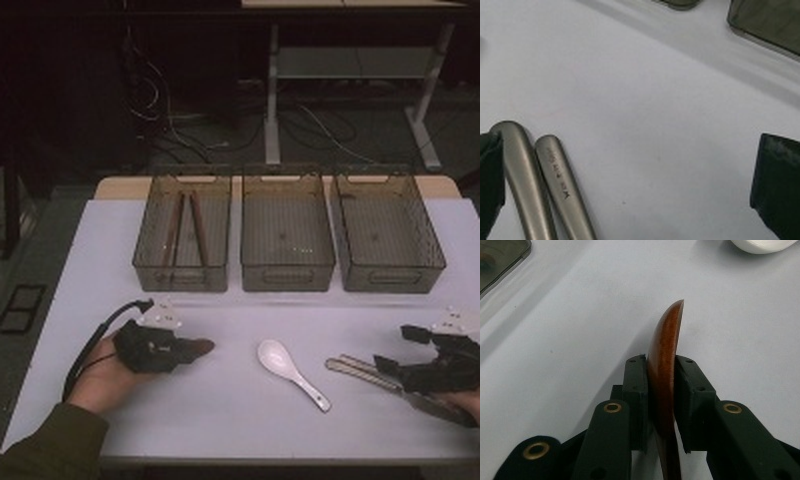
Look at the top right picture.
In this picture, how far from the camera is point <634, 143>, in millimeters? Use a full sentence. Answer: The camera sees point <634, 143> at a depth of 161 millimeters.
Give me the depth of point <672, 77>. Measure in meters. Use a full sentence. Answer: In camera coordinates, point <672, 77> has a depth of 0.19 meters.
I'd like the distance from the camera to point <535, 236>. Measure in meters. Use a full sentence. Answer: The distance from the camera to point <535, 236> is 0.13 meters.
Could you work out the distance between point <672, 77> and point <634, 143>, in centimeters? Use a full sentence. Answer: Between point <672, 77> and point <634, 143>, the distance is 5 centimeters.
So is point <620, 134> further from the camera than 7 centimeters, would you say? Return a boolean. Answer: true
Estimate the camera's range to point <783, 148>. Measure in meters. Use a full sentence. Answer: The depth of point <783, 148> is 0.09 meters.
